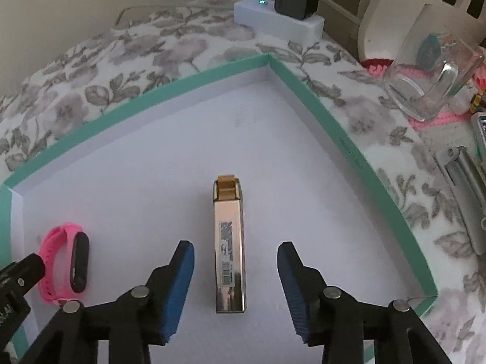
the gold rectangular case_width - 0.016 m
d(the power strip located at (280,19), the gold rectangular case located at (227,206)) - 0.236 m
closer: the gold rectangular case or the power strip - the gold rectangular case
